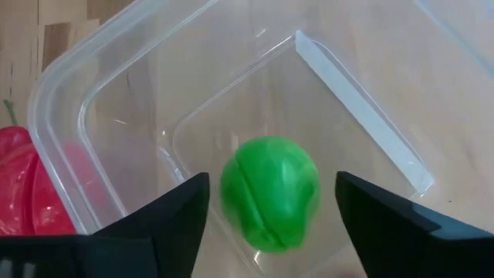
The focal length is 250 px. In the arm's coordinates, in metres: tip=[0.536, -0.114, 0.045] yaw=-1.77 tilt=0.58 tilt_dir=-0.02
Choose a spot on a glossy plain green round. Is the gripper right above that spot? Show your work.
Glossy plain green round: at (270, 190)
Going straight down, the gripper lands at: (275, 182)
Offset right in the picture ≈ -0.001 m
Offset up in the picture ≈ -0.003 m
Picture right, in the arm's axes = (cos(yaw), sin(yaw)) = (cos(-1.77), sin(-1.77)) = (-0.198, -0.980)
Picture up, in the arm's axes = (-sin(yaw), cos(yaw)) = (0.980, -0.198)
Move = offset right × picture right + offset up × picture up = -0.001 × (-0.198, -0.980) + (-0.003) × (0.980, -0.198) = (-0.003, 0.002) m
New position = tip + move = (0.536, -0.114) + (-0.003, 0.002) = (0.533, -0.112) m
Distance to move = √((-0.003)² + 0.002²) = 0.004 m
Lined up (within 0.02 m)? 0.004 < 0.02, so yes
